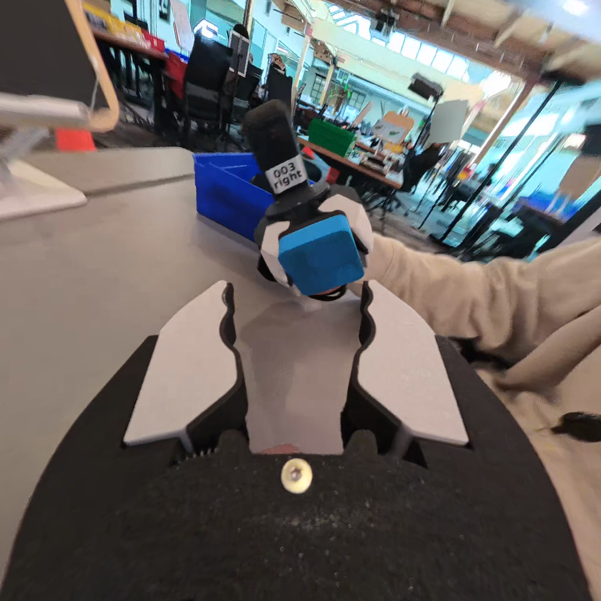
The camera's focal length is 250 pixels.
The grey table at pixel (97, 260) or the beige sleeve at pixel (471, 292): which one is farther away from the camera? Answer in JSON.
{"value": "beige sleeve"}
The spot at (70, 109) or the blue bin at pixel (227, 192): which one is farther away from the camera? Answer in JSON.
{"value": "blue bin at pixel (227, 192)"}
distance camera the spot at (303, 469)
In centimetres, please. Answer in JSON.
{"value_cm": 5.1}
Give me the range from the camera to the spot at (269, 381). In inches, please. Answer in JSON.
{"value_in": 10.7}
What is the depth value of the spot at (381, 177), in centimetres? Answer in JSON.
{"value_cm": 160.3}
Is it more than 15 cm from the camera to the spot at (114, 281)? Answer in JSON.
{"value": true}
